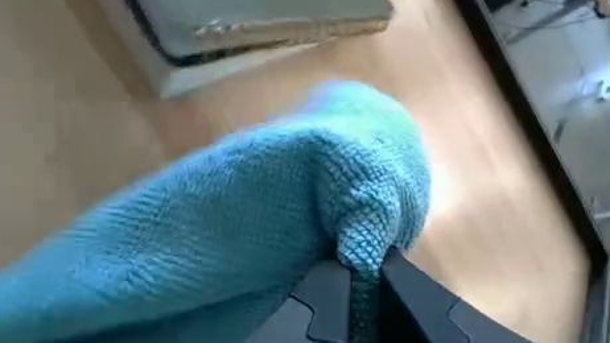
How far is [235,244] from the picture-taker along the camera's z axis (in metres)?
0.10

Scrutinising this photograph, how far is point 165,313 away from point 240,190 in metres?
0.03

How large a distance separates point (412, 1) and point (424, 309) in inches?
15.60

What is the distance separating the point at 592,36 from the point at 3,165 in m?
4.61

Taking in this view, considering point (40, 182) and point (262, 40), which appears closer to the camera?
point (40, 182)

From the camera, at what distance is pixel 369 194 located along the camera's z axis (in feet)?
0.31

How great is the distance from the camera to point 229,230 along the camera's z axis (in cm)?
9.8

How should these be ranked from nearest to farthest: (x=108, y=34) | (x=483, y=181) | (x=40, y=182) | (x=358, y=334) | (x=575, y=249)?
(x=358, y=334) < (x=40, y=182) < (x=108, y=34) < (x=483, y=181) < (x=575, y=249)

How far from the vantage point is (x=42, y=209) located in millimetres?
149

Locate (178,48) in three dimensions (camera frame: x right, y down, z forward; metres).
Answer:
(-0.050, -0.049, 0.175)

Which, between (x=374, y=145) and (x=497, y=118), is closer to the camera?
(x=374, y=145)

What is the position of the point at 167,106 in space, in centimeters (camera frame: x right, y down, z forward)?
(-6.1, -2.9, 19.5)

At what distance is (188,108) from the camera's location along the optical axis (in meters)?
0.20

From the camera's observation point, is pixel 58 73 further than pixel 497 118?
No

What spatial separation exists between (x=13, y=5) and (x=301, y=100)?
139mm

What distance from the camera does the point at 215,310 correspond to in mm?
98

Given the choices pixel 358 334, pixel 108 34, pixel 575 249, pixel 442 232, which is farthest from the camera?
pixel 575 249

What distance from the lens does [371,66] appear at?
318 mm

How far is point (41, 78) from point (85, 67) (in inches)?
0.68

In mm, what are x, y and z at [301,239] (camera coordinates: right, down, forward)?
(-1, 16, 98)

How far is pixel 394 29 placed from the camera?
363 millimetres

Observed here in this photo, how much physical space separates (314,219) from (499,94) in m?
0.45

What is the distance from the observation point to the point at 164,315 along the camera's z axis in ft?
0.32
